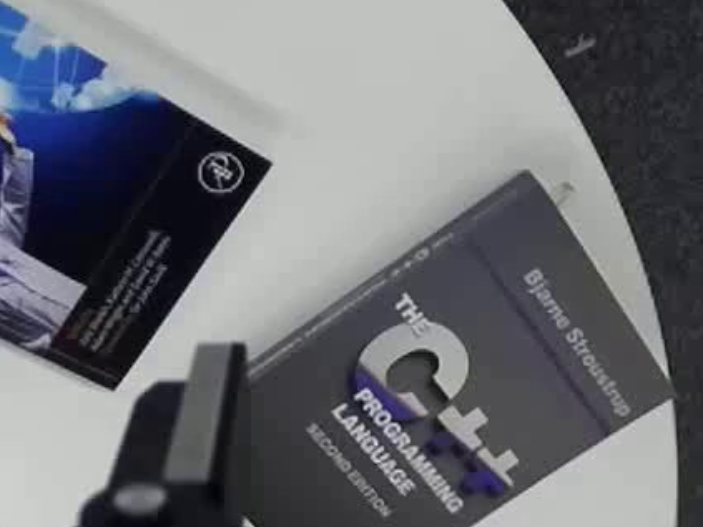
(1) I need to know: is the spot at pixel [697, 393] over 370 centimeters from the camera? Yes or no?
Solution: No
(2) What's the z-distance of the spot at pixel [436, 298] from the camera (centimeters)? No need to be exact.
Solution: 59 centimeters
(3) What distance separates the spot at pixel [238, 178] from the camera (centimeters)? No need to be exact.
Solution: 55 centimeters
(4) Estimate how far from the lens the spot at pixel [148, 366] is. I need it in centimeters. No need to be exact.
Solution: 61 centimeters
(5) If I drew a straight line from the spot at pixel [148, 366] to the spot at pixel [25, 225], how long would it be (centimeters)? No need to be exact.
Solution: 11 centimeters
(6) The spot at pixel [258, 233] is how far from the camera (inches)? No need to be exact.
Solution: 23 inches
